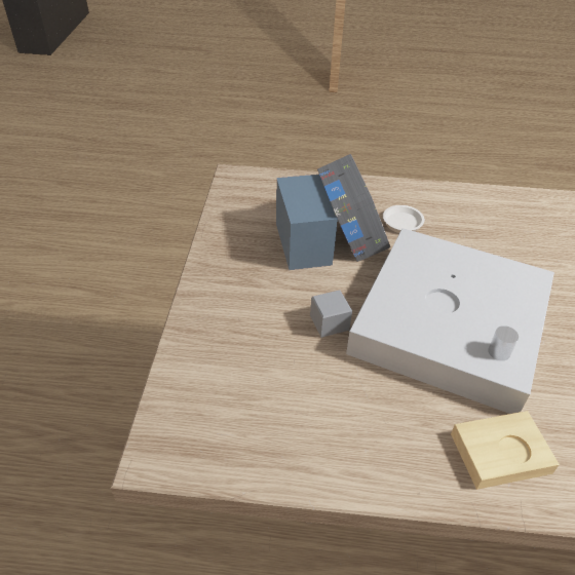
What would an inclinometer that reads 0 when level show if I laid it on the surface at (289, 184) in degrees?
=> 0
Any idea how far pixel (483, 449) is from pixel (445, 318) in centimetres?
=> 14.4
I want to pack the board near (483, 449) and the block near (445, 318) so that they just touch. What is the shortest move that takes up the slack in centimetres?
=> 0.5
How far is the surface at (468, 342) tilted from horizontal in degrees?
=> 0
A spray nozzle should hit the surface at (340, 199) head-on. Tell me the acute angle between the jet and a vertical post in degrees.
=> 24
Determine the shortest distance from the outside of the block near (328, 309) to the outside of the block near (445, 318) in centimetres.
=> 0.8
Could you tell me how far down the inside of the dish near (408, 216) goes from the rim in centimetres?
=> 0.7
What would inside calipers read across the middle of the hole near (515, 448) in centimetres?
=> 2.9
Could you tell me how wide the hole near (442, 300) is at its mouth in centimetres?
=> 3.8
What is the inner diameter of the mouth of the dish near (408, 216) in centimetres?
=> 4.9
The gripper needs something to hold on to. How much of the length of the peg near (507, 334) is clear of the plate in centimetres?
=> 2.8
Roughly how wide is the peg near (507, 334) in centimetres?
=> 2.2
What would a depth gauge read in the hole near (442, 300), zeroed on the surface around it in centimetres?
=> 0.6
